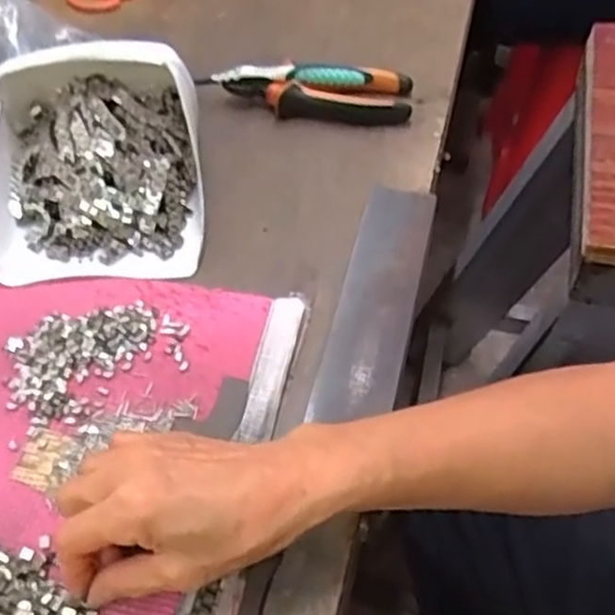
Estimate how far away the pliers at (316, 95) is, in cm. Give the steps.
Edges: (195, 82), (410, 100)
Real size parallel to the image plane ≈ 17.6 cm
Apparent size = √((410 - 195)² + (100 - 82)²) = 216 px
Focal length ≈ 740 px
Depth = focal length · real size / apparent size = 740 · 17.6 / 216 = 60.3 cm
